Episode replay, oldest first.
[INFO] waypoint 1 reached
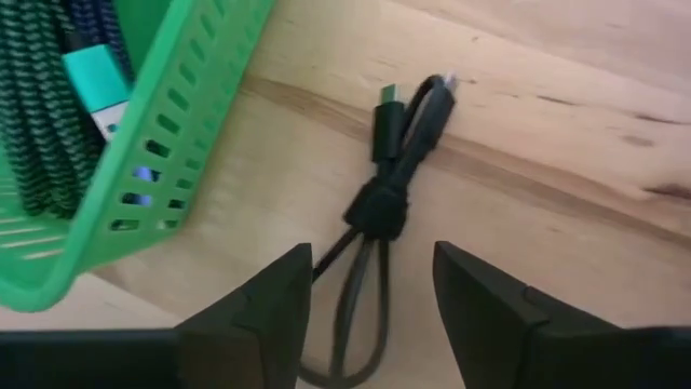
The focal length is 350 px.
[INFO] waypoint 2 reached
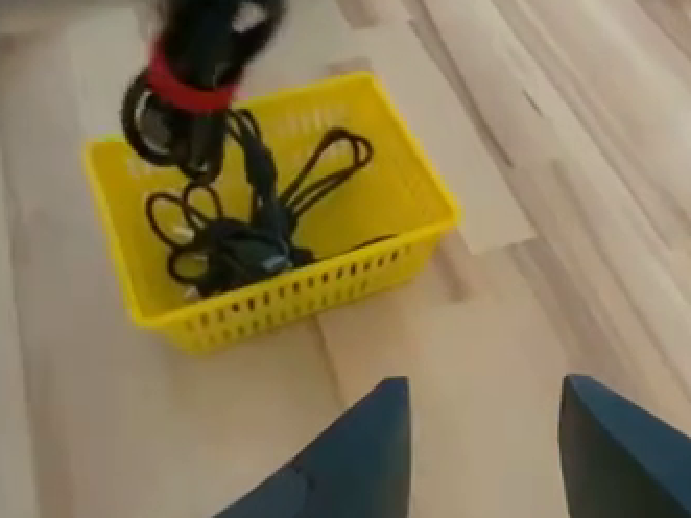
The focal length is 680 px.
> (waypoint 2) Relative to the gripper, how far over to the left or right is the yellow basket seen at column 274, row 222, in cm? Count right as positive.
-8.6
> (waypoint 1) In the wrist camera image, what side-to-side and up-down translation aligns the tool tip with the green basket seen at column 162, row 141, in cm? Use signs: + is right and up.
-5.7, 3.7
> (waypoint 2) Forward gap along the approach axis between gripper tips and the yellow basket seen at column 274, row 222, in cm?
22.7
